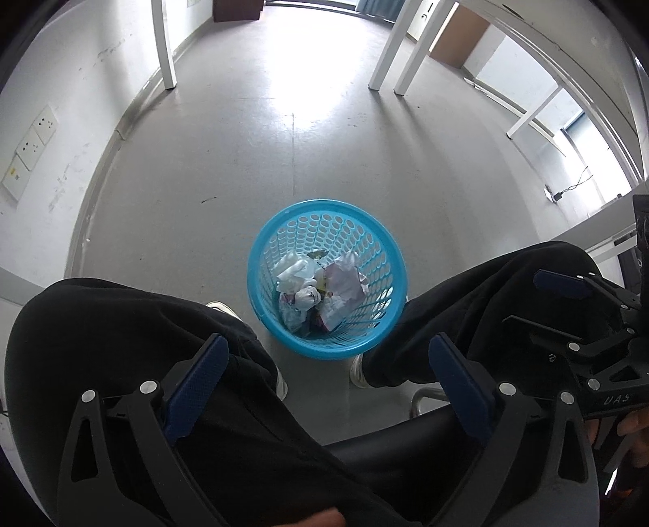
distance from camera to the spot at (x=322, y=288): 0.553 metres
the spot at (x=339, y=133) farther than the spot at (x=165, y=152) by: 0.177 metres
closest to lens, the spot at (x=261, y=262) or the spot at (x=480, y=341): the spot at (x=480, y=341)
the spot at (x=453, y=185) distance to camera: 0.902 metres
the spot at (x=462, y=104) depth: 1.249 metres
the spot at (x=261, y=262) to the spot at (x=339, y=133) straight line: 0.685 metres
